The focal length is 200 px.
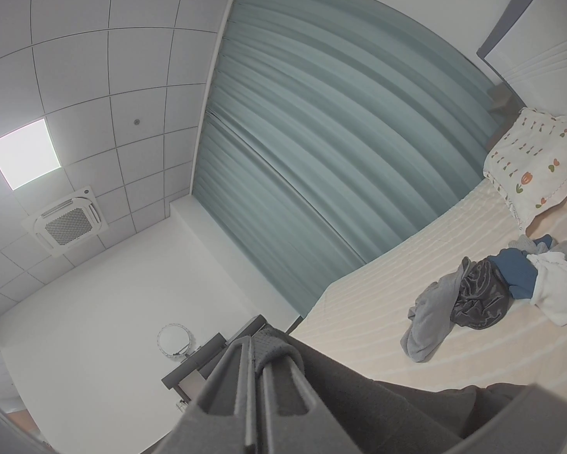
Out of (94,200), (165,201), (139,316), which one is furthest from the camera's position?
(165,201)

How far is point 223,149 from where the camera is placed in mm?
2376

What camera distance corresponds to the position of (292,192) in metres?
2.065

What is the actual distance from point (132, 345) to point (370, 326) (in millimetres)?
3034

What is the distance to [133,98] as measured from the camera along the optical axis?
1.402 metres

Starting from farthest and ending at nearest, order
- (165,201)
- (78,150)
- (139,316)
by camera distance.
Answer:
(165,201) → (139,316) → (78,150)

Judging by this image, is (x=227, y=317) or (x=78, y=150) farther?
(x=227, y=317)

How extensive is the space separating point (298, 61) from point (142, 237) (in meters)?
3.335

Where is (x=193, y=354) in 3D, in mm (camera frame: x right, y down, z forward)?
(-1096, 1632, 2109)

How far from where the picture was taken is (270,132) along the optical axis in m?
1.877

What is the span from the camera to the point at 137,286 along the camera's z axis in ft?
8.142

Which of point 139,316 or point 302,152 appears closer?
point 302,152

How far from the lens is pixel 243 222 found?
2.818 metres

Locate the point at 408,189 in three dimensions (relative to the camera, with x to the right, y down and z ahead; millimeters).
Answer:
(935, -279, 1394)

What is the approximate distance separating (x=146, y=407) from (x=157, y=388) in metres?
0.333

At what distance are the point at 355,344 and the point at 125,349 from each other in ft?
9.870

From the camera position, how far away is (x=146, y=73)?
4.341ft

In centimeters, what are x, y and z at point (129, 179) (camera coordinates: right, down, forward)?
(-193.2, -63.5, 206.0)

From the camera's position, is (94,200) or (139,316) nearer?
(94,200)

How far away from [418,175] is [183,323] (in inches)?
128.86

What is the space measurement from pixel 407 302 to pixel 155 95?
2.569 metres

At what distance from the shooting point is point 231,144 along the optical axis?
7.432 ft

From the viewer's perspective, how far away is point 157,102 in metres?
1.650
